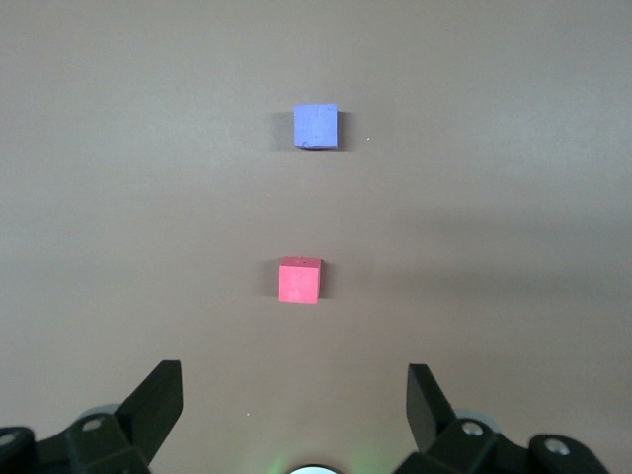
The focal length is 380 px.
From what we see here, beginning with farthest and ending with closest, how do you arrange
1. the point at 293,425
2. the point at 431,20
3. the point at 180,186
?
the point at 293,425
the point at 180,186
the point at 431,20

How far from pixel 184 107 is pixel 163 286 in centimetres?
30.4

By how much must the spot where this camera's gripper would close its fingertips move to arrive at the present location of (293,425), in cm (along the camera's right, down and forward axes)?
(-3.6, 27.5, 53.5)

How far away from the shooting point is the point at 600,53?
55.8 centimetres

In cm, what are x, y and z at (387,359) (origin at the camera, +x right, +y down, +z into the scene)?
(11.9, 20.7, 66.6)

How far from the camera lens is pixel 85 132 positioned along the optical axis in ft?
2.04

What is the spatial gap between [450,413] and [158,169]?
619mm

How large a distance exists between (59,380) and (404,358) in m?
0.64

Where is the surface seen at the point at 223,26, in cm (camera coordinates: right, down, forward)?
(-14.6, -32.9, 58.0)

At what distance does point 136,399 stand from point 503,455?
108 mm

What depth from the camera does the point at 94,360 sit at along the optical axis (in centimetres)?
69.9

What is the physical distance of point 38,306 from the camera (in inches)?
26.95

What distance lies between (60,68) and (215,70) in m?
0.25

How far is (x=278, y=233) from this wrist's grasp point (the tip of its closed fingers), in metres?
0.48

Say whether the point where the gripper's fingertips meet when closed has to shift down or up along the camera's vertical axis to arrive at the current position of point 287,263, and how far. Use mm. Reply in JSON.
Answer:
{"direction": "up", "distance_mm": 28}

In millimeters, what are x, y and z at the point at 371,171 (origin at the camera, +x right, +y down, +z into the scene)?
(84, -111, 609)

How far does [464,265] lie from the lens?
2.059 ft

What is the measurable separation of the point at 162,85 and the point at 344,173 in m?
0.32

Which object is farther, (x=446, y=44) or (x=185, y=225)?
(x=185, y=225)

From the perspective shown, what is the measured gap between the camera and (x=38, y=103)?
24.30 inches

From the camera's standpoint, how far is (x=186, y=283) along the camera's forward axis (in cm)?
66.2

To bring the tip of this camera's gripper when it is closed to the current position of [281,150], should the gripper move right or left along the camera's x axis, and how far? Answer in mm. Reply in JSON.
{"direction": "left", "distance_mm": 49}

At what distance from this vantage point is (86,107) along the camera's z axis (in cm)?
61.4

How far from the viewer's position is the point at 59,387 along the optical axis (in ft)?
2.34

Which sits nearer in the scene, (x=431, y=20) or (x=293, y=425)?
(x=431, y=20)

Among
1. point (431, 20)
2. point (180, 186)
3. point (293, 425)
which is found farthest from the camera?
point (293, 425)
